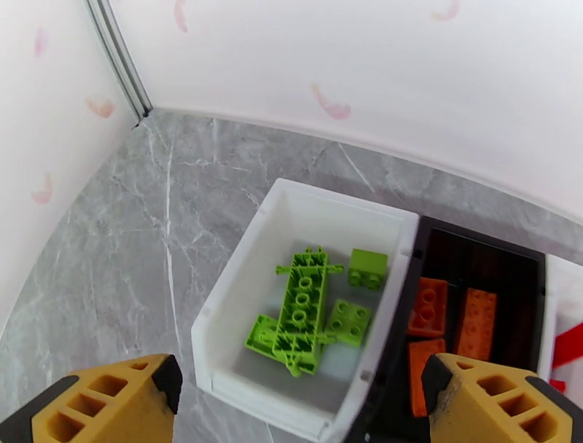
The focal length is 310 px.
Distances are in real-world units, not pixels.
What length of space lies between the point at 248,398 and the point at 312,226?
159mm

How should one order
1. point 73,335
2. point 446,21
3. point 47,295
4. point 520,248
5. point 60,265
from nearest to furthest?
point 520,248
point 446,21
point 73,335
point 47,295
point 60,265

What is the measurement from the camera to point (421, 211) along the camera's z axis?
0.31 meters

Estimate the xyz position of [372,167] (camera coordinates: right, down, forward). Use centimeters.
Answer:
(8.7, -6.8, 35.6)

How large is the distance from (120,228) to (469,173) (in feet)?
1.52

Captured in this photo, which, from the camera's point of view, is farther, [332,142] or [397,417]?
[332,142]

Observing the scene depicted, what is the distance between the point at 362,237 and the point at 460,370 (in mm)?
187

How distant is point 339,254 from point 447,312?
0.12 meters

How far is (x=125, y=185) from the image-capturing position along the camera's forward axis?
39.9cm

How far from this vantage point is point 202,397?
231 millimetres

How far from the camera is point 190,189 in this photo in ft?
1.22

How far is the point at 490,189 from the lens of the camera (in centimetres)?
31.8

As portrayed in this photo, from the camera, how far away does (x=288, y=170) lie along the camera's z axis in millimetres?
368

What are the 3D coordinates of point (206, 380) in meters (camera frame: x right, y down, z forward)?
(-0.071, 0.121, 0.204)

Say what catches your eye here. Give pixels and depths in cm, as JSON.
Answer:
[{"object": "black bin", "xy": [476, 243], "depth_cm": 20.2}]

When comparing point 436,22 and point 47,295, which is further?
point 47,295

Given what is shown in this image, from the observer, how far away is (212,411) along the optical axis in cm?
22.3

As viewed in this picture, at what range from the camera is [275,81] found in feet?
1.27
